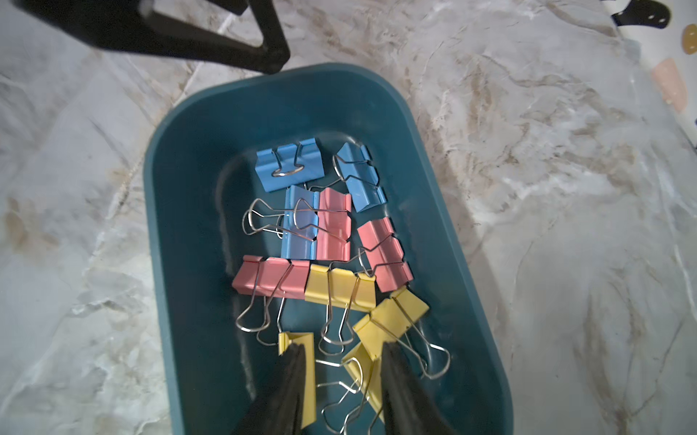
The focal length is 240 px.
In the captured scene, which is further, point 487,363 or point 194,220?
point 194,220

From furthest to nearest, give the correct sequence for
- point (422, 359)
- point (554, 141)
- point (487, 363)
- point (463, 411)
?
point (554, 141), point (422, 359), point (463, 411), point (487, 363)

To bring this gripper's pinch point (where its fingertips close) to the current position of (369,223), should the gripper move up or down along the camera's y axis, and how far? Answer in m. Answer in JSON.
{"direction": "up", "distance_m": 0.045}

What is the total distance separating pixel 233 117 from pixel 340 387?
198mm

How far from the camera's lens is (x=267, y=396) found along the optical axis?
6.8 centimetres

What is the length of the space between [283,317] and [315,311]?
0.95 inches

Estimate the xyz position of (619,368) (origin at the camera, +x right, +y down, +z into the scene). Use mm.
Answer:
(222, 114, 196)

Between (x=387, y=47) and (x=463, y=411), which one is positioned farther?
(x=387, y=47)

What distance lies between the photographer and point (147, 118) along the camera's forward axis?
21.6 centimetres

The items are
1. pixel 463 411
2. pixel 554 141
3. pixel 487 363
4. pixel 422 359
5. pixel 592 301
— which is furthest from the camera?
pixel 554 141

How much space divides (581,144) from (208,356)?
35.7cm

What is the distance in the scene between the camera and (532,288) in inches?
8.08

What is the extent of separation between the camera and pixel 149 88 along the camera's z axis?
0.728 ft

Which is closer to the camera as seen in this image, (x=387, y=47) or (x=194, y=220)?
(x=194, y=220)

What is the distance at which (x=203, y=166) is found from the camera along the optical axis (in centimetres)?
18.9

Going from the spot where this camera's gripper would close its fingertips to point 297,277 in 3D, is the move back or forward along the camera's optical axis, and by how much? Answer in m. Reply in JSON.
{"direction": "forward", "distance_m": 0.082}

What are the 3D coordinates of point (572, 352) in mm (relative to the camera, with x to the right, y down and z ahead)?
(184, 103, 196)

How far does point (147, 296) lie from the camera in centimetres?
18.6

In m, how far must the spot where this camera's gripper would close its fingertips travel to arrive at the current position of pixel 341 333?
0.097

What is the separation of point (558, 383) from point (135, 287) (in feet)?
1.101

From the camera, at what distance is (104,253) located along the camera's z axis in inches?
7.50

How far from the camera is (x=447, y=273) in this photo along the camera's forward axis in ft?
0.502

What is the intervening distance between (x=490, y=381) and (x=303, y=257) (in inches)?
5.22

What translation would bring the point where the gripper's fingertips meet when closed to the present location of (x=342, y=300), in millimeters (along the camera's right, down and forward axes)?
(-1, 6, 79)

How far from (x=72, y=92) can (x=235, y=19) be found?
6.21 inches

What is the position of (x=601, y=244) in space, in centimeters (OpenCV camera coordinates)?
(23.0, 2.4, 21.7)

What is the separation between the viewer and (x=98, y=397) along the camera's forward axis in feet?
0.561
